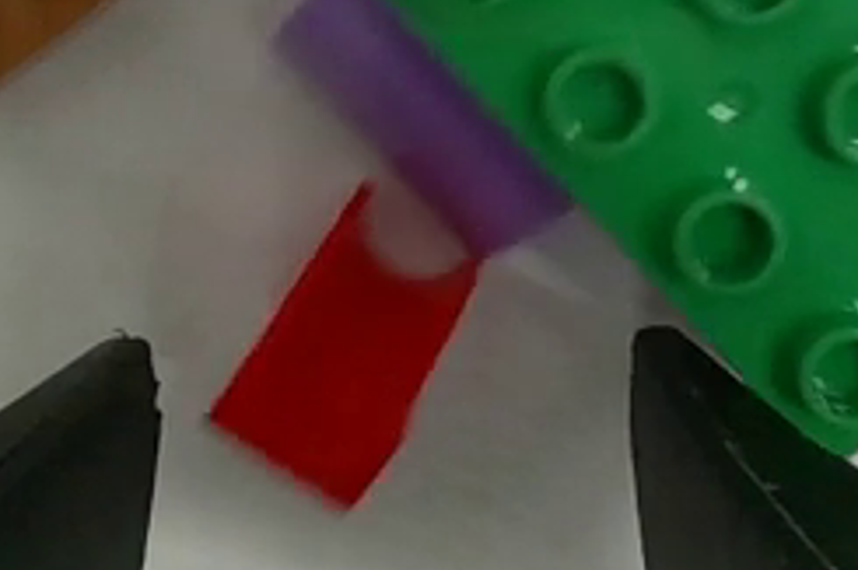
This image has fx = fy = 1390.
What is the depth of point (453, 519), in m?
0.158
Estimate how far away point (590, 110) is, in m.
0.117
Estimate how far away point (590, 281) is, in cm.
15.0
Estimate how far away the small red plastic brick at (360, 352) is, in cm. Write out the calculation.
Actual span ≈ 1.6 cm
Edges: (285, 302), (422, 393)
Span in the image = √((422 − 285)² + (393 − 302)²) = 164 px
Distance = focal length × actual span / span in the image = 1390 × 1.6 / 164 = 13.6 cm
